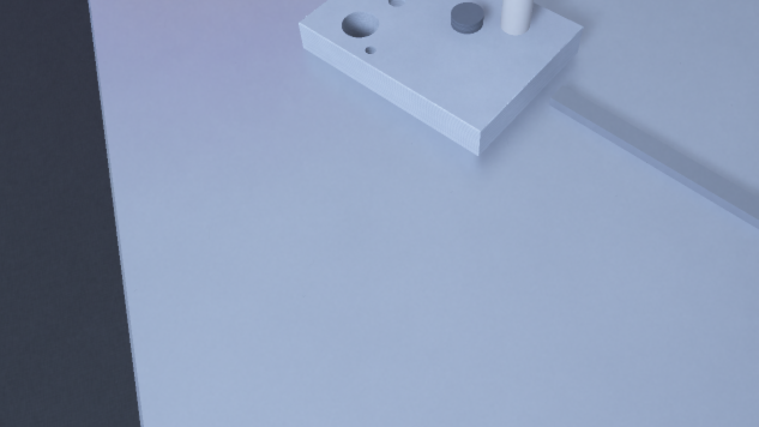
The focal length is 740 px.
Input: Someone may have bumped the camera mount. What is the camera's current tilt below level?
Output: 58°
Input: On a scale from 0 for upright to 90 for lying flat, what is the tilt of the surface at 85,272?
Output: 90°
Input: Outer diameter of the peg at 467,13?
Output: 21 millimetres
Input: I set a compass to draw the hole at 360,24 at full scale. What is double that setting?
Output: 25 millimetres
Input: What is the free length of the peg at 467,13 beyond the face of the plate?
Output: 8 millimetres
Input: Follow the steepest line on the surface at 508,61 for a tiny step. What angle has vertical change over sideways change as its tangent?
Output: 0°
